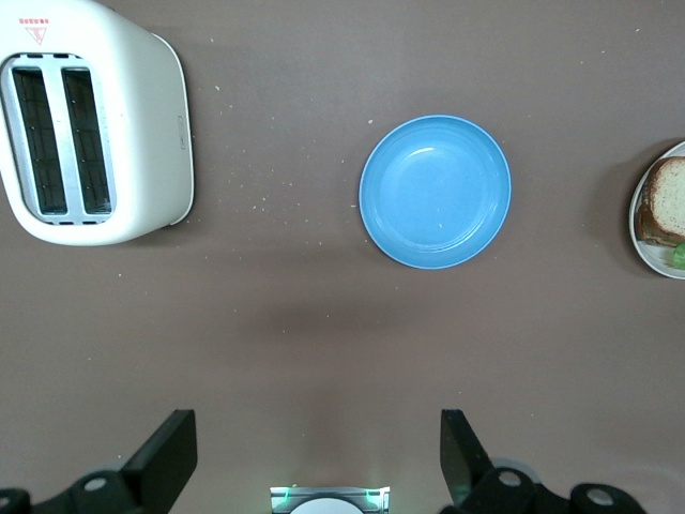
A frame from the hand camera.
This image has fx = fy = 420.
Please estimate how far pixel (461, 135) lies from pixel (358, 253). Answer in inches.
about 8.1 inches

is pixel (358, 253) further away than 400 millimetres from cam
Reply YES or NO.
YES

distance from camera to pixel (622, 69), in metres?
about 0.525 metres

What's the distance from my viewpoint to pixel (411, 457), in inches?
about 26.3 inches

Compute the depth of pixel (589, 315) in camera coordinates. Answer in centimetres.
about 61.2 centimetres

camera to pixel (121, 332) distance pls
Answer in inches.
about 23.5 inches

